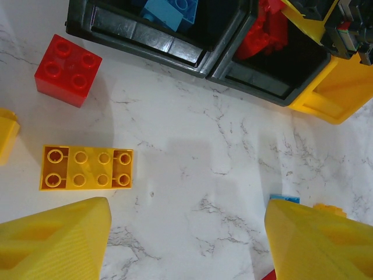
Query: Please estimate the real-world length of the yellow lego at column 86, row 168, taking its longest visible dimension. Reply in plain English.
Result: I'd say 63 millimetres.
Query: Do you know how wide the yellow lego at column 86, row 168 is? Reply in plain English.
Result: About 31 millimetres across.
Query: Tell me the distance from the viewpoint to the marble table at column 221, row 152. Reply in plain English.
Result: Around 256 millimetres.
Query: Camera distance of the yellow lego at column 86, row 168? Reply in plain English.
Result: I'd say 166 millimetres.
